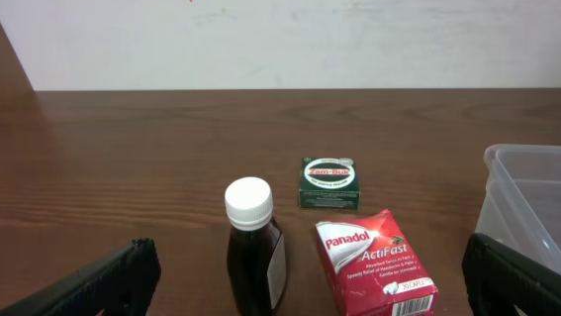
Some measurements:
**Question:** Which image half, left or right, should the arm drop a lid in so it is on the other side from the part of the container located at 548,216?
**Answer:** left

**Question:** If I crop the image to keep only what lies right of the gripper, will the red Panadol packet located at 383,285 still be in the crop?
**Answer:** yes

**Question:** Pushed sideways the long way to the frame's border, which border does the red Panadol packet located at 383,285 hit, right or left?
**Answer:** left

